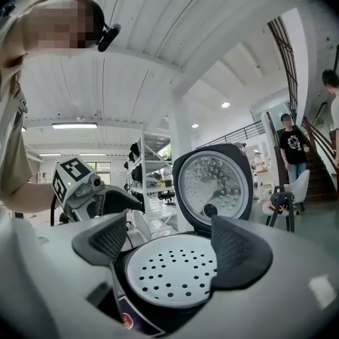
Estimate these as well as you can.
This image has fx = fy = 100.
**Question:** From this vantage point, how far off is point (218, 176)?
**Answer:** approximately 0.26 metres

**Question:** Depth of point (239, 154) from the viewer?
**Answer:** approximately 0.20 metres

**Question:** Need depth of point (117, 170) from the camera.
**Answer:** approximately 5.29 metres

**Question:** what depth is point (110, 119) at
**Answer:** approximately 2.26 metres

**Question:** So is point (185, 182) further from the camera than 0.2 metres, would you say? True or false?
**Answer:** true

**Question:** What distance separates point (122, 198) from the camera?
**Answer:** approximately 0.24 metres

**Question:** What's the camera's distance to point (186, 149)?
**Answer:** approximately 1.37 metres

